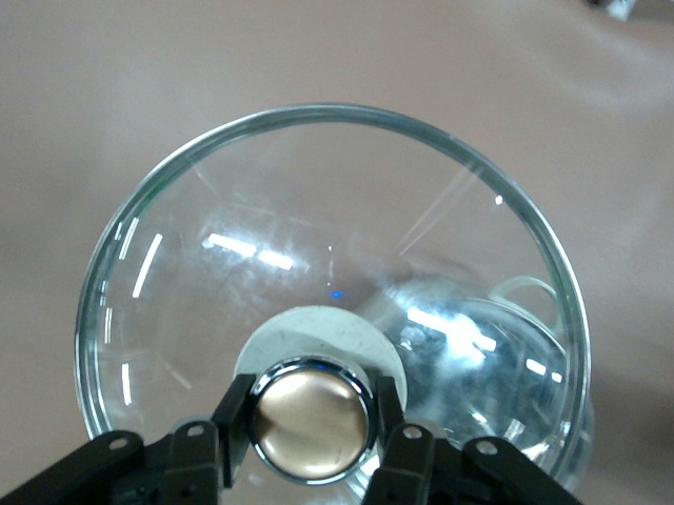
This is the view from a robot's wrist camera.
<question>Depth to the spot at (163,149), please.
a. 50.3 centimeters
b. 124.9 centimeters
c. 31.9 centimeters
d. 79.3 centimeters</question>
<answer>a</answer>
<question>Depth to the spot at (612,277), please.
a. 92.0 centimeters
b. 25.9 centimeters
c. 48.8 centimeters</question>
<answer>c</answer>
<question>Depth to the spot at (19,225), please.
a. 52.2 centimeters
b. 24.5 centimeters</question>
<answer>a</answer>
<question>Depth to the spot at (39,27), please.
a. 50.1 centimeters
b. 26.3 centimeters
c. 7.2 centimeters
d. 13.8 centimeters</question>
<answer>a</answer>
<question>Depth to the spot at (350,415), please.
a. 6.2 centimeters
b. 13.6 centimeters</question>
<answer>b</answer>
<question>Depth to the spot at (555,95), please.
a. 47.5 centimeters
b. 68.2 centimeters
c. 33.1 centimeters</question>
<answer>a</answer>
